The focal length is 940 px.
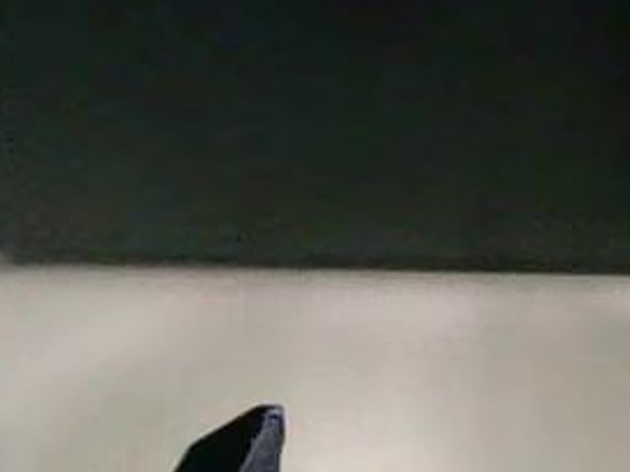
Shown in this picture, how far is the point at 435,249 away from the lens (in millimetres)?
788

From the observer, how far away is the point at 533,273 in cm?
81.7

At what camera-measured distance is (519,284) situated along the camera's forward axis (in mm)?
824

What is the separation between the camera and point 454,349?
0.802 metres

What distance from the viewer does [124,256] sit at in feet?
2.743

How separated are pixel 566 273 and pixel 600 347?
72 millimetres

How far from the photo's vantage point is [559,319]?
80.5cm

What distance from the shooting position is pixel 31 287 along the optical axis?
0.855 meters

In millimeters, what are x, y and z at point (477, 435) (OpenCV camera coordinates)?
(134, 165, 758)

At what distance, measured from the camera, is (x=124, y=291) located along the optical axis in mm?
848

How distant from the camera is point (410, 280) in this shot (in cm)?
83.7

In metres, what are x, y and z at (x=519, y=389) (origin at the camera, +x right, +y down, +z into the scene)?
(0.173, 0.129, 0.776)

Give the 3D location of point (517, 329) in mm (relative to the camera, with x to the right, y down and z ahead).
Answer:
(176, 81, 805)
